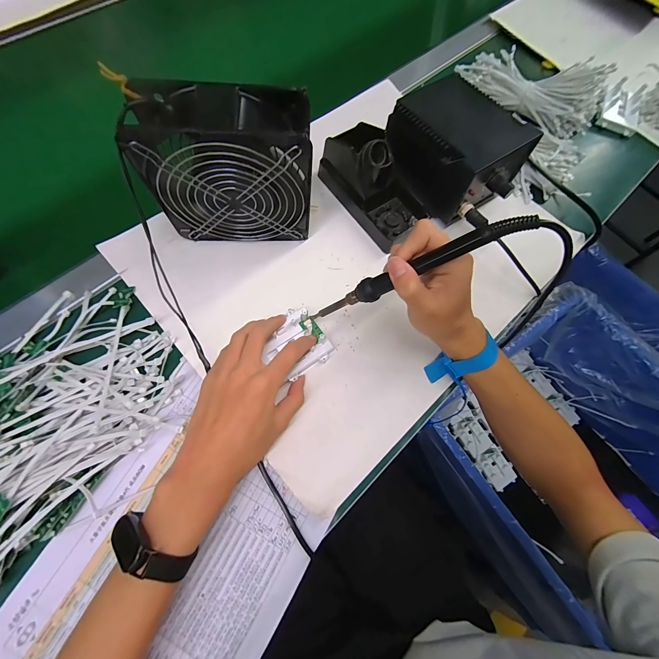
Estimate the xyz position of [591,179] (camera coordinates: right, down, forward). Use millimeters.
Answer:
(428, -244, 492)

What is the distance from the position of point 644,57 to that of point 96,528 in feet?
3.290

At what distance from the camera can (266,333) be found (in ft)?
0.957

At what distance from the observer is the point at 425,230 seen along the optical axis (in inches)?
9.34

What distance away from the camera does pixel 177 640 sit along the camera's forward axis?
9.74 inches

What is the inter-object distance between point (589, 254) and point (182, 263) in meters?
1.141

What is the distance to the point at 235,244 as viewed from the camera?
375mm

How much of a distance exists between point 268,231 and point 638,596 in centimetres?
47.2

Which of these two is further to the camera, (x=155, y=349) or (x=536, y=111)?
(x=536, y=111)

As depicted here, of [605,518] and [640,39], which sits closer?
[605,518]

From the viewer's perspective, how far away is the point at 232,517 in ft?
0.917

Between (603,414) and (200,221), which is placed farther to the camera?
(603,414)

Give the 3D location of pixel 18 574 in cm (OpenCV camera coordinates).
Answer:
(-26.1, 20.5, 25.2)

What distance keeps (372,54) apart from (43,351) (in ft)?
3.648

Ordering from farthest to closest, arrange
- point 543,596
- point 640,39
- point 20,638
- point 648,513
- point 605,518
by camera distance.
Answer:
point 648,513
point 640,39
point 543,596
point 605,518
point 20,638

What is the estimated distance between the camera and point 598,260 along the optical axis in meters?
0.922

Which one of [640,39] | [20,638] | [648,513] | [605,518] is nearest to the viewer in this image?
[20,638]

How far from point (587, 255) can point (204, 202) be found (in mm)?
1123

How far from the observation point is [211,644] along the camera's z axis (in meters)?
0.248

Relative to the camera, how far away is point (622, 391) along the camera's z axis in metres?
0.565

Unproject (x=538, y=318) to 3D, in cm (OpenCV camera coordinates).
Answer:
(38.5, -2.1, 55.7)

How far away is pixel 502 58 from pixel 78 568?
782mm

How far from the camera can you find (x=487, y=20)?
0.531m
